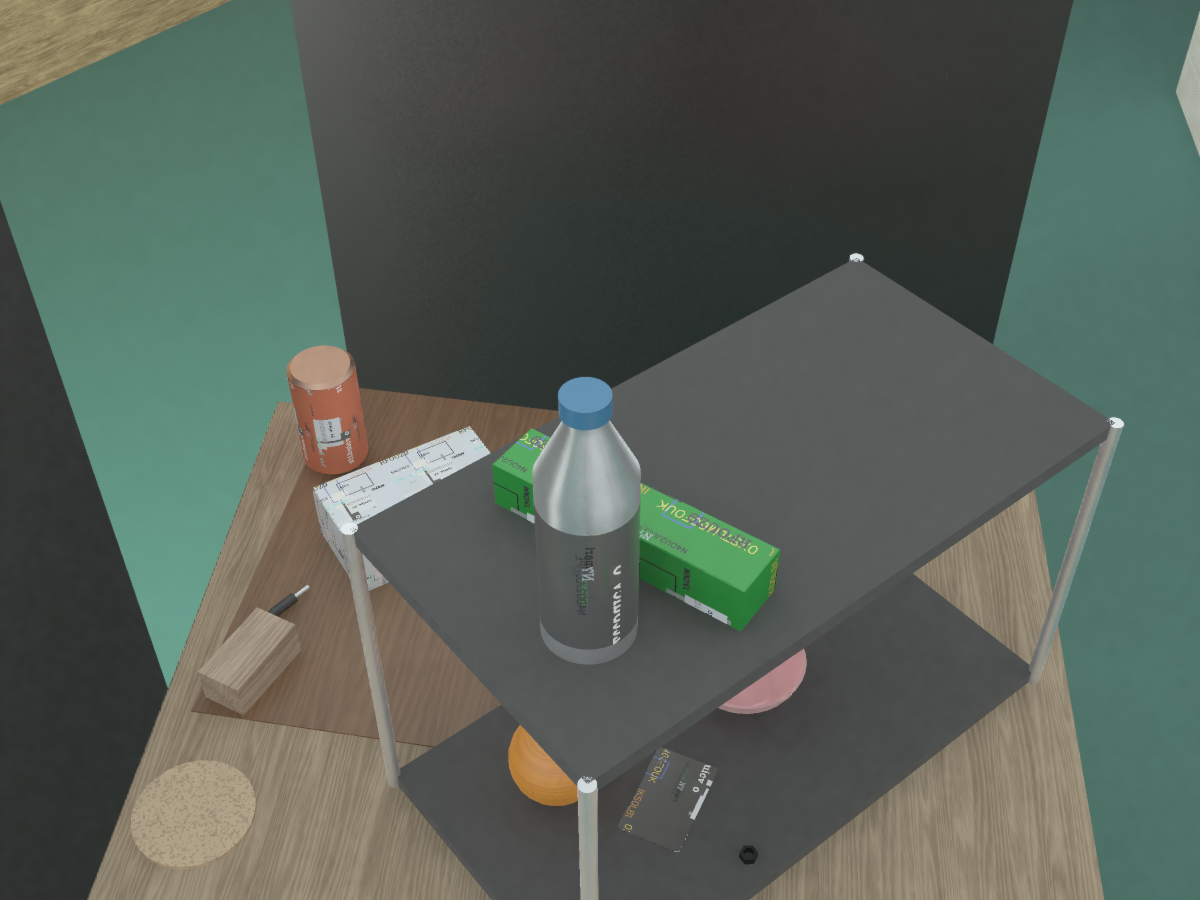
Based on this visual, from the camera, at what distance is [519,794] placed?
119.1cm

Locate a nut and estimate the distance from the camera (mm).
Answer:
(750, 850), 1149 mm

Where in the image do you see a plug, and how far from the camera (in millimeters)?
(287, 602), 1345 millimeters

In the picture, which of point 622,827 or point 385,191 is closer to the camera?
point 622,827

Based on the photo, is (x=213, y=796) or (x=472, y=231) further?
(x=472, y=231)

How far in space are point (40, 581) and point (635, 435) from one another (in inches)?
32.06

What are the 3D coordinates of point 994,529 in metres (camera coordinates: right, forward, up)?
(0.385, 1.422, -0.078)

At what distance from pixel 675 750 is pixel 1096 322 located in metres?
1.905

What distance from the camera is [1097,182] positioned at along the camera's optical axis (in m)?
3.176

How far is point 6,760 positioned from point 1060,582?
1.066 m

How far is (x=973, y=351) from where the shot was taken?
1.138 m

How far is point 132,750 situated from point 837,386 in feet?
3.808

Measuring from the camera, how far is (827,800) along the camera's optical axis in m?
1.186

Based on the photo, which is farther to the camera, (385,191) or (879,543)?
(385,191)

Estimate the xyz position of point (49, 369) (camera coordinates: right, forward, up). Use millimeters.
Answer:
(-588, 1556, 86)

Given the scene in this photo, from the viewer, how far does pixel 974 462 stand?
1.048m

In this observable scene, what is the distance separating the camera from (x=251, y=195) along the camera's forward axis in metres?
3.156

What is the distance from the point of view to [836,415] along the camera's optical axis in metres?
1.085

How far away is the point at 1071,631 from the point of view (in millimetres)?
2271
